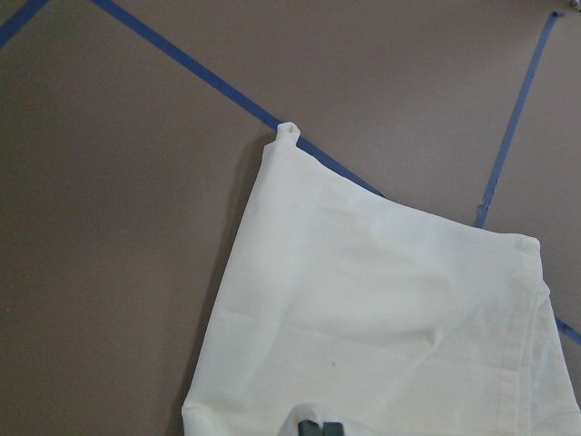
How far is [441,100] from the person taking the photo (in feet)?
1.364

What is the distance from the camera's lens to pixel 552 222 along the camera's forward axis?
43.4 cm

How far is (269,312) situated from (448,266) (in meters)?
0.165

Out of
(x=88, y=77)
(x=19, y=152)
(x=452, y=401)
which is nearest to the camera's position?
(x=19, y=152)

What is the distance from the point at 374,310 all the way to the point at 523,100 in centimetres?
30.0

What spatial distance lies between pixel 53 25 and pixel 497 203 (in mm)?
407

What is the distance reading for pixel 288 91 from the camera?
1.172 feet

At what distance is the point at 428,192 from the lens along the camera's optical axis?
386 mm

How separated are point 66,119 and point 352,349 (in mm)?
266

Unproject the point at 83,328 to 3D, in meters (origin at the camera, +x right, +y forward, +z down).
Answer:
(-0.133, 0.270, 0.069)

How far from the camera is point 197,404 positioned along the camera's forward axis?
0.280 m

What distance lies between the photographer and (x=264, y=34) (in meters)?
0.362

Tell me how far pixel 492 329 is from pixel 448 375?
0.063 metres

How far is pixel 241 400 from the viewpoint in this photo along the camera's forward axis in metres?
0.289

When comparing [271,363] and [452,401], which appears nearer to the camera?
[271,363]

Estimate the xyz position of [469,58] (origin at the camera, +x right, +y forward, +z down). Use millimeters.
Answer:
(187, 442, -170)

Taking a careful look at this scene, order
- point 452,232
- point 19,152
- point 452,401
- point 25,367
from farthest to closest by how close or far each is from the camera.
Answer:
point 452,232, point 452,401, point 19,152, point 25,367

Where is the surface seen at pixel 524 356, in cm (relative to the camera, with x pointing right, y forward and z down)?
(21.2, 38.2, 12.3)

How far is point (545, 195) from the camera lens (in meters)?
0.438

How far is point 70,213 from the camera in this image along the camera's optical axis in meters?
0.281

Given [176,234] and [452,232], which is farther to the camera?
[452,232]

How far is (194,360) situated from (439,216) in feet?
0.795

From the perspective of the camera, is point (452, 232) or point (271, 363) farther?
point (452, 232)
